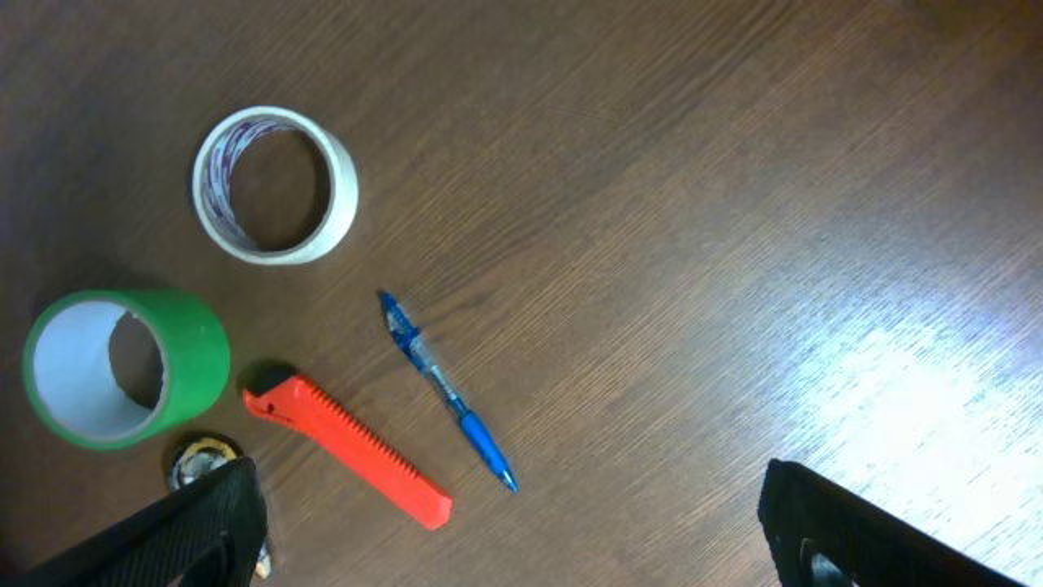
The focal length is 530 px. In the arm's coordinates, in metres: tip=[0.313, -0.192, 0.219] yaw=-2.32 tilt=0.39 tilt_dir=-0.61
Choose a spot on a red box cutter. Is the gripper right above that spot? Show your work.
Red box cutter: pixel (284, 398)
Spot straight below the gripper: (539, 334)
Gap right in the image ≈ -0.154 m
Gap up in the image ≈ -0.040 m
Image right, in the arm's axes = (cos(yaw), sin(yaw)) = (cos(-2.32), sin(-2.32)) = (-0.681, -0.732)
Image up, in the arm's axes = (-sin(yaw), cos(yaw)) = (0.732, -0.681)
Move = gap right × image right + gap up × image up = -0.154 × (-0.681, -0.732) + (-0.040) × (0.732, -0.681) = (0.076, 0.140) m
New position = tip + move = (0.313, -0.192) + (0.076, 0.140) = (0.389, -0.052) m
Distance to move = √(0.076² + 0.140²) = 0.159 m
Lined up (within 0.02 m)? 0.159 ≥ 0.02, so no
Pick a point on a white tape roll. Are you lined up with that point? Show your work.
White tape roll: pixel (258, 121)
Spot straight below the gripper: (539, 334)
Gap right in the image ≈ -0.166 m
Gap up in the image ≈ 0.126 m
Image right, in the arm's axes = (cos(yaw), sin(yaw)) = (cos(-2.32), sin(-2.32)) = (-0.681, -0.732)
Image up, in the arm's axes = (-sin(yaw), cos(yaw)) = (0.732, -0.681)
Move = gap right × image right + gap up × image up = -0.166 × (-0.681, -0.732) + 0.126 × (0.732, -0.681) = (0.205, 0.036) m
New position = tip + move = (0.313, -0.192) + (0.205, 0.036) = (0.518, -0.156) m
Distance to move = √(0.205² + 0.036²) = 0.208 m
Lined up (within 0.02 m)? 0.208 ≥ 0.02, so no
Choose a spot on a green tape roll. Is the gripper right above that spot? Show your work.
Green tape roll: pixel (88, 413)
Spot straight below the gripper: (539, 334)
Gap right in the image ≈ -0.264 m
Gap up in the image ≈ -0.046 m
Image right, in the arm's axes = (cos(yaw), sin(yaw)) = (cos(-2.32), sin(-2.32)) = (-0.681, -0.732)
Image up, in the arm's axes = (-sin(yaw), cos(yaw)) = (0.732, -0.681)
Move = gap right × image right + gap up × image up = -0.264 × (-0.681, -0.732) + (-0.046) × (0.732, -0.681) = (0.146, 0.225) m
New position = tip + move = (0.313, -0.192) + (0.146, 0.225) = (0.459, 0.033) m
Distance to move = √(0.146² + 0.225²) = 0.268 m
Lined up (within 0.02 m)? 0.268 ≥ 0.02, so no
